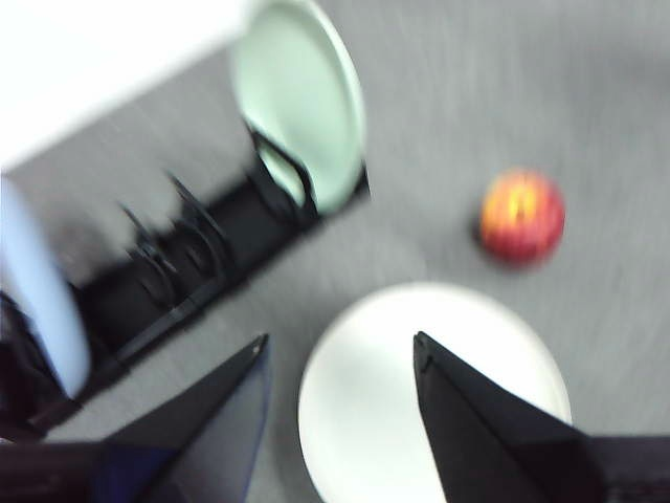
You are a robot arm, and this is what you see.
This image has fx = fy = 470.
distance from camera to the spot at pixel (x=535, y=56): 0.635m.
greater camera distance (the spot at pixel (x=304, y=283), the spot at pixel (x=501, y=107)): The spot at pixel (x=501, y=107).
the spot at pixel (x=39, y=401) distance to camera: 0.429m.
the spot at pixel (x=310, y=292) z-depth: 0.475m.
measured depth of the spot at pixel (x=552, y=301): 0.433m.
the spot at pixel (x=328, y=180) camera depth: 0.492m.
